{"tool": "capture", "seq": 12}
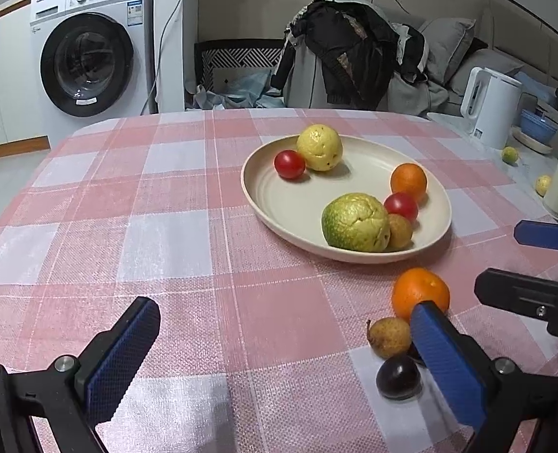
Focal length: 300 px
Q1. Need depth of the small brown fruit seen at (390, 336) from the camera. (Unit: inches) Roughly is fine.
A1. 6 inches

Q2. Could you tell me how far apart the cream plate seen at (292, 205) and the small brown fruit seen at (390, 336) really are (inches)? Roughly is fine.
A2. 6 inches

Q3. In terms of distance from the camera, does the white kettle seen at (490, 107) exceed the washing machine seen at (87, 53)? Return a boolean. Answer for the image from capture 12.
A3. False

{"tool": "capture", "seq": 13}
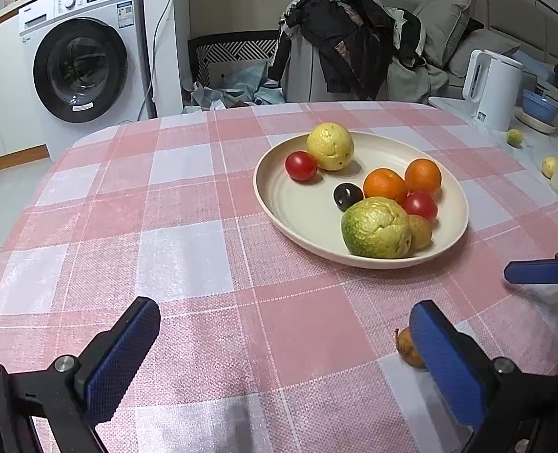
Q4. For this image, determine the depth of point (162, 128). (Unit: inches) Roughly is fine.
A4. 16 inches

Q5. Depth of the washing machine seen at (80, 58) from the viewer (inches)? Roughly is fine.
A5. 40 inches

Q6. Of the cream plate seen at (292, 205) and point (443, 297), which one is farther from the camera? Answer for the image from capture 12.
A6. The cream plate seen at (292, 205)

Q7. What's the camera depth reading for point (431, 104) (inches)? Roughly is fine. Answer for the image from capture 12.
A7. 43 inches

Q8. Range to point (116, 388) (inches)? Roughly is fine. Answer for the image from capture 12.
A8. 3 inches

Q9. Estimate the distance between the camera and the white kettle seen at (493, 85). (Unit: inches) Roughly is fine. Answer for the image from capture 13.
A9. 24 inches

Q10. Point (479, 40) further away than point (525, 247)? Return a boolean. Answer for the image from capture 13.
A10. True

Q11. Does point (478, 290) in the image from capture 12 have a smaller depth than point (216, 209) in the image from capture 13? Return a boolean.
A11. True

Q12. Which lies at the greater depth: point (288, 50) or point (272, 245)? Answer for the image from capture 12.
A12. Point (288, 50)

